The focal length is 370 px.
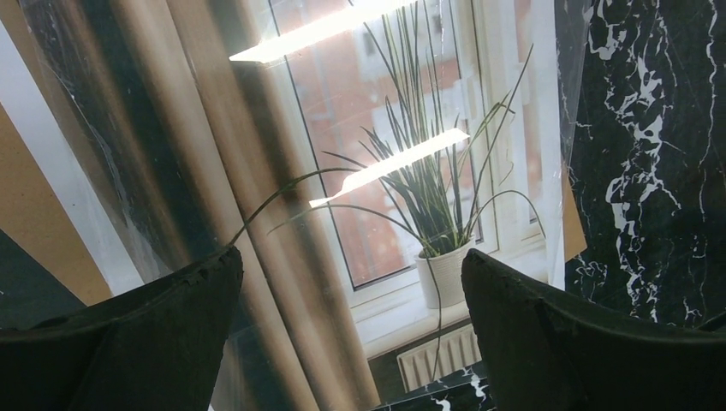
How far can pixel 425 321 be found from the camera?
27.4 cm

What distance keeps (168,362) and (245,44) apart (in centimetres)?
15.5

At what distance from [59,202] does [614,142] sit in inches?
14.24

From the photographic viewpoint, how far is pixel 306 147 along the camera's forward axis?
212mm

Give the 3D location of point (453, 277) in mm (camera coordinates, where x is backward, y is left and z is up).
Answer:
(-269, -71, -50)

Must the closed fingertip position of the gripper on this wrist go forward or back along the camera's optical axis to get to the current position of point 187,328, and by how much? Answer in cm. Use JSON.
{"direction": "back", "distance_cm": 4.7}

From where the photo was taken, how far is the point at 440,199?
0.25 m

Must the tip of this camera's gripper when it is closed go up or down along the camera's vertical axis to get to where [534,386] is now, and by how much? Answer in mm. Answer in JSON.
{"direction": "down", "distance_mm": 25}

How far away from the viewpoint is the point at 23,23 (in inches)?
6.38

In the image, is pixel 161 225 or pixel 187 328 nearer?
pixel 187 328

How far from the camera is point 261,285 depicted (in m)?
0.23

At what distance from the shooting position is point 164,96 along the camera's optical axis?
0.18 m

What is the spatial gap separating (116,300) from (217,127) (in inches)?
4.91

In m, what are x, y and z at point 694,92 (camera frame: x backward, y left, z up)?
(-0.284, -0.263, 0.091)

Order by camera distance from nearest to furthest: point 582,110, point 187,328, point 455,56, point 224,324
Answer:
point 187,328 < point 224,324 < point 455,56 < point 582,110

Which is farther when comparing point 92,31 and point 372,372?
point 372,372

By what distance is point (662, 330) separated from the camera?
0.227ft

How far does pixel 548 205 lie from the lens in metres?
0.27

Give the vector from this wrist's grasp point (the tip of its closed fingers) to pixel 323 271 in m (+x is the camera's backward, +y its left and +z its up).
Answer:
(-0.089, 0.019, -0.023)

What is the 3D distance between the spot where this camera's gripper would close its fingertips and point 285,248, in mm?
88

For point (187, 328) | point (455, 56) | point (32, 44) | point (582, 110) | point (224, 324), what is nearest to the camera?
point (187, 328)

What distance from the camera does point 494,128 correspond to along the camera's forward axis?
0.24 m

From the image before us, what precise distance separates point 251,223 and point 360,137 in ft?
0.27

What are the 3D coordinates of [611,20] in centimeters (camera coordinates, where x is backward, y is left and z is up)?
(-24.5, -17.1, 12.6)

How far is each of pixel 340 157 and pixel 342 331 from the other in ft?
0.40

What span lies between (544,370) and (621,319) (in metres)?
0.02
